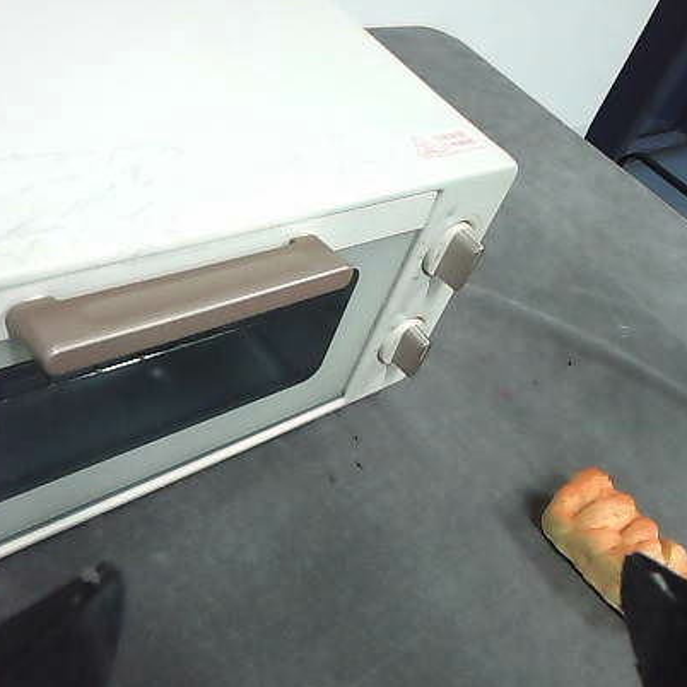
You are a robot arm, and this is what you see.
The along-axis distance from the fingertips to the bread seen at (616, 534) works out to 326 millimetres.
To line the gripper up with the bread seen at (616, 534), it needs to move 152 millimetres to the right.
